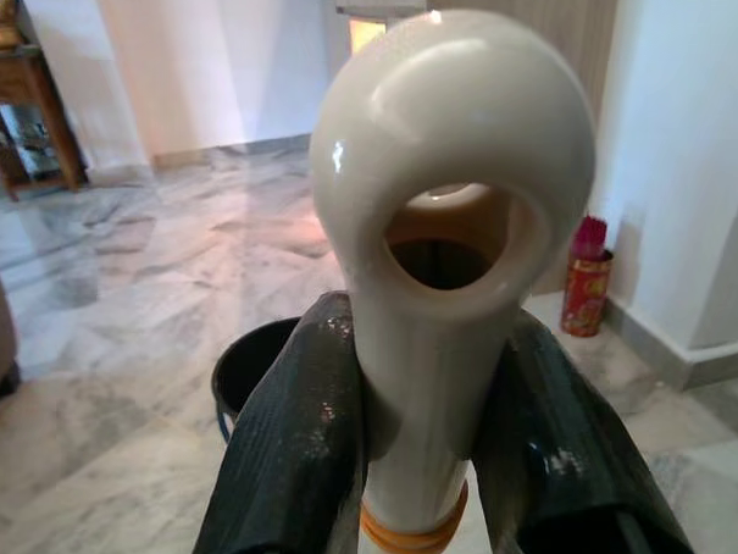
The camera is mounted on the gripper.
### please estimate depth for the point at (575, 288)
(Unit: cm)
The point at (575, 288) sits about 123.2 cm away.

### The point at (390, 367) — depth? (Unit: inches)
It's roughly 2.6 in from the lens.

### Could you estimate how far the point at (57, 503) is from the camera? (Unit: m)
Roughly 0.998 m from the viewpoint.

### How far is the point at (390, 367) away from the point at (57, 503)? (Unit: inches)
It's about 47.2 in.

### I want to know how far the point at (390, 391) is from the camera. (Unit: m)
About 0.070 m from the camera.

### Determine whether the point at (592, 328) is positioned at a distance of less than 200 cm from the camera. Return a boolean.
true

